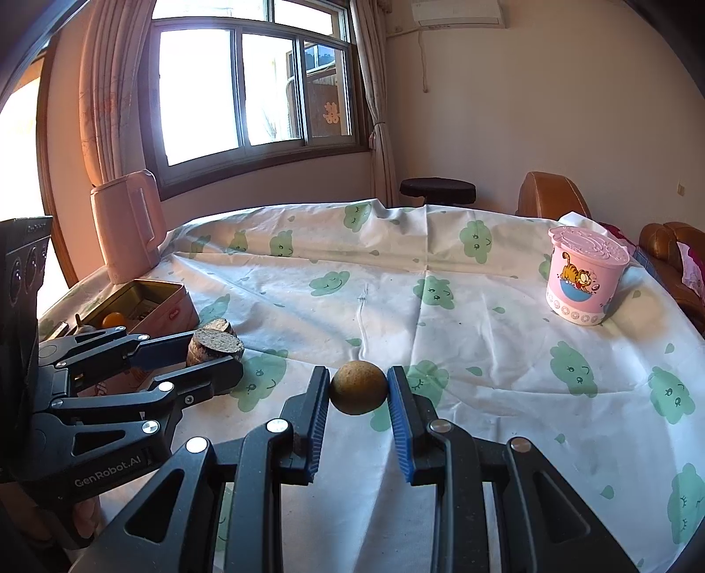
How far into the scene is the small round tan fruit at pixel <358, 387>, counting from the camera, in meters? The camera is 0.107m from the small round tan fruit at pixel <358, 387>.
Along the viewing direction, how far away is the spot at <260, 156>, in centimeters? About 135.8cm.
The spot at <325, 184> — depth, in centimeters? About 181.1cm.
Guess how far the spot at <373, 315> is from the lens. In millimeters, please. 258mm or so.
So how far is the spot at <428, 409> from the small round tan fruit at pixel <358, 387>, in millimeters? Roughly 31mm.
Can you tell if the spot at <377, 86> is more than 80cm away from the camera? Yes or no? Yes
